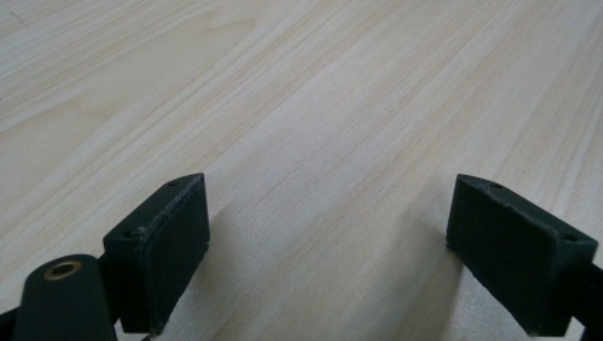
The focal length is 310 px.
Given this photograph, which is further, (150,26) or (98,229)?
(150,26)

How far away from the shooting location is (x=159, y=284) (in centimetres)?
6.3

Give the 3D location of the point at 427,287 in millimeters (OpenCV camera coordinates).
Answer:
(39, 36, 95)

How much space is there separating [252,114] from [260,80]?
0.02 m

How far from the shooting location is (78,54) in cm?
14.3

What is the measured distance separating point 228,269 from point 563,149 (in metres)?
0.13

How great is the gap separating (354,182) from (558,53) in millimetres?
123

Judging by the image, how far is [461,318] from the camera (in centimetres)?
9.0

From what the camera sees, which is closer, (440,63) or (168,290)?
(168,290)

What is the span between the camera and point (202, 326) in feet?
0.29

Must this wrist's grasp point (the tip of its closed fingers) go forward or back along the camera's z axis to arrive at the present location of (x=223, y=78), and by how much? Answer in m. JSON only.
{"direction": "forward", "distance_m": 0.024}

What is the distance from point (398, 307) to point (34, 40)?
19.7 centimetres

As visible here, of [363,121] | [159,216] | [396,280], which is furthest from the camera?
[363,121]

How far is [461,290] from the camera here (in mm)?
94

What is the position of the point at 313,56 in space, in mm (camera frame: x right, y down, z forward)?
(6, -53, 143)

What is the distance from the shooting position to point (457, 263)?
0.323ft

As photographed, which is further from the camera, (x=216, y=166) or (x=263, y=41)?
(x=263, y=41)

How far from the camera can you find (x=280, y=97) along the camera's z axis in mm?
131

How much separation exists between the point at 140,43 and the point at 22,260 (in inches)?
4.06

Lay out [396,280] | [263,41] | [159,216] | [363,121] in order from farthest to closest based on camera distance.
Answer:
[263,41]
[363,121]
[396,280]
[159,216]

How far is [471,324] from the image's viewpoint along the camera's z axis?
0.294 feet

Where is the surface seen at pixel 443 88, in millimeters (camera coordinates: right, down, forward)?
(62, -35, 134)

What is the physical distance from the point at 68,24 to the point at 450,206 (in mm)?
195

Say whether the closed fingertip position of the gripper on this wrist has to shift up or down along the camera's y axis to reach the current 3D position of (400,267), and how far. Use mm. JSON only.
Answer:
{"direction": "down", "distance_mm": 24}

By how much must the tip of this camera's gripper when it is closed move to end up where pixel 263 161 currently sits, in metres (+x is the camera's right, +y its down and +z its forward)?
(-0.024, -0.010, 0.003)

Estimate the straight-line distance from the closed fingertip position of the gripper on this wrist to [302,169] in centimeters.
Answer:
1.2

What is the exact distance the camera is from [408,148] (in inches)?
4.68
